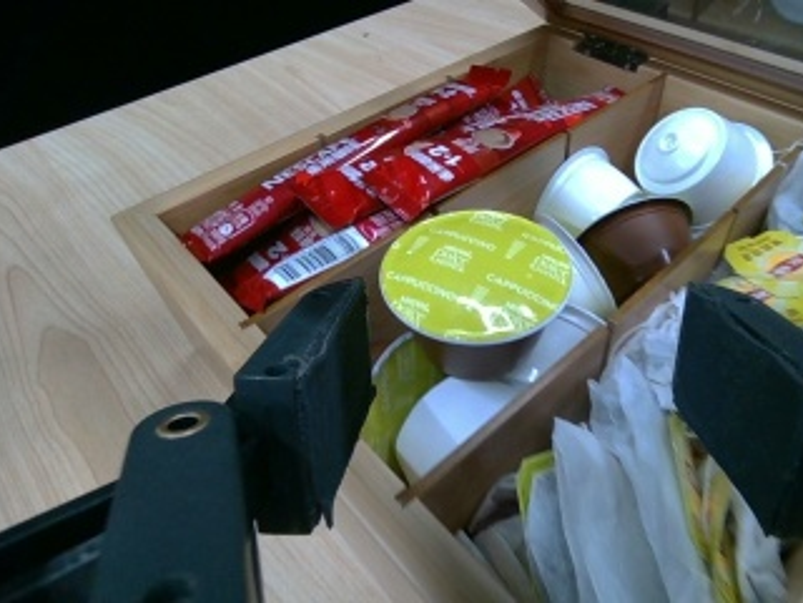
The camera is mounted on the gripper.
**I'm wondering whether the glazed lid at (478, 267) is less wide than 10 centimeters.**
Yes

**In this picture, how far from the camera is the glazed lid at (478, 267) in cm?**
Approx. 15.2 centimeters

